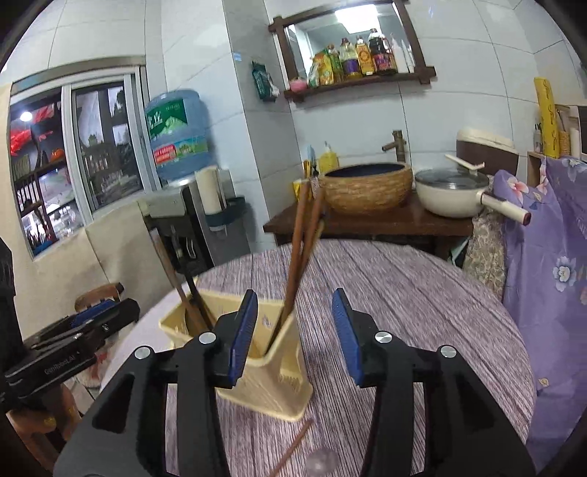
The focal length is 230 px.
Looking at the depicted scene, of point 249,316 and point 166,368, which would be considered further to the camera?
point 249,316

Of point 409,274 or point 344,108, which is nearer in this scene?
point 409,274

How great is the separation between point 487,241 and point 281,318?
708 millimetres

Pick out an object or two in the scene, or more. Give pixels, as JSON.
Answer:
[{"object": "mirror", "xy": [352, 40]}, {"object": "window", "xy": [81, 145]}]

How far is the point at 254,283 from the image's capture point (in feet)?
1.731

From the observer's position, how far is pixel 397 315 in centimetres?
33.8

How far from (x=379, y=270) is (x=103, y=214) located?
1.099 m

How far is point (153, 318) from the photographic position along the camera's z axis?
0.445 meters

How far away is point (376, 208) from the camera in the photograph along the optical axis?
737 millimetres

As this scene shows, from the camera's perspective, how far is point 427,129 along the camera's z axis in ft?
2.738

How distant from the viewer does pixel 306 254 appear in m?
0.178

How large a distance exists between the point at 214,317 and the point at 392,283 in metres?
0.339

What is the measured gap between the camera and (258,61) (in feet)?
2.713

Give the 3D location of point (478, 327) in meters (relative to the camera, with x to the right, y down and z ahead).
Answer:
(0.296, 0.145, 0.250)

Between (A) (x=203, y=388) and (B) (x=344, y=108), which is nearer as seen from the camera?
(A) (x=203, y=388)

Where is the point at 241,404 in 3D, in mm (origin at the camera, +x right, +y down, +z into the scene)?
(-72, 229, 240)

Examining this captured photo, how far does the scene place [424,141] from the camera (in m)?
0.866

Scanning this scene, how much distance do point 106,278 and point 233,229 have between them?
2.115 feet
